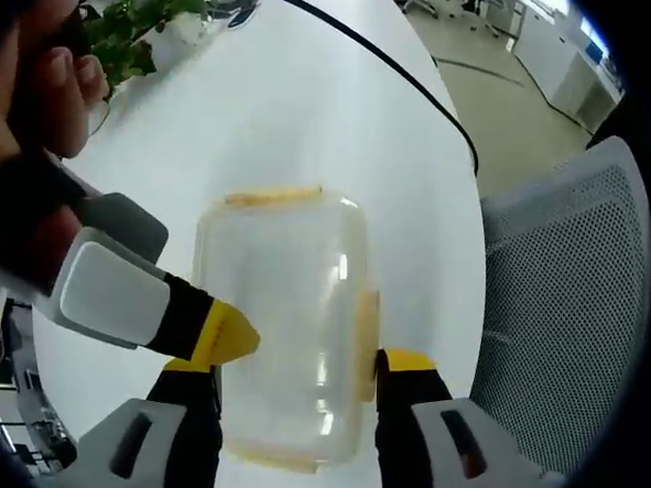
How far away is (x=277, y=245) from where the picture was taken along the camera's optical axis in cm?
20.6

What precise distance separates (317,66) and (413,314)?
0.326m

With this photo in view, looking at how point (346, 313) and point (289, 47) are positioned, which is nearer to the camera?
point (346, 313)

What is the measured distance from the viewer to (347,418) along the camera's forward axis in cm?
16.3

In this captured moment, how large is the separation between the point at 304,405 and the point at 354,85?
35.0cm

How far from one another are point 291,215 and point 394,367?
0.532 feet

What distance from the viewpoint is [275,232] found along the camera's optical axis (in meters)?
0.209

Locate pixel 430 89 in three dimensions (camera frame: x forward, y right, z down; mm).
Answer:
(225, 135, -192)

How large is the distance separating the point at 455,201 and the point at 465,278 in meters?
0.071

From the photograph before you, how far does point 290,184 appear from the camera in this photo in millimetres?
219

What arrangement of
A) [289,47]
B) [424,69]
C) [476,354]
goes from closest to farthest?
1. [476,354]
2. [424,69]
3. [289,47]

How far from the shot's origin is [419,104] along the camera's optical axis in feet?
0.729

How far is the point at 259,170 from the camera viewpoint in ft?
0.749

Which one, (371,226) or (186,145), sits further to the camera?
(186,145)

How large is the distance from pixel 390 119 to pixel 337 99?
67 mm

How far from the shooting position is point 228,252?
0.696ft

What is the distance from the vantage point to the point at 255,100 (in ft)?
0.844

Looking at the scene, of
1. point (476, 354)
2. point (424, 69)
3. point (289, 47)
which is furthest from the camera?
point (289, 47)

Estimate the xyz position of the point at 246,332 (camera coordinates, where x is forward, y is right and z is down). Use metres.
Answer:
(0.090, -0.033, 0.038)

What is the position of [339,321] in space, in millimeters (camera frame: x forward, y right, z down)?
(184, 12, 63)

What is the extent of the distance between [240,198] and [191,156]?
0.114 m

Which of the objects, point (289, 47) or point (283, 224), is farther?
point (289, 47)

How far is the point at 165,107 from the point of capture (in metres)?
0.302
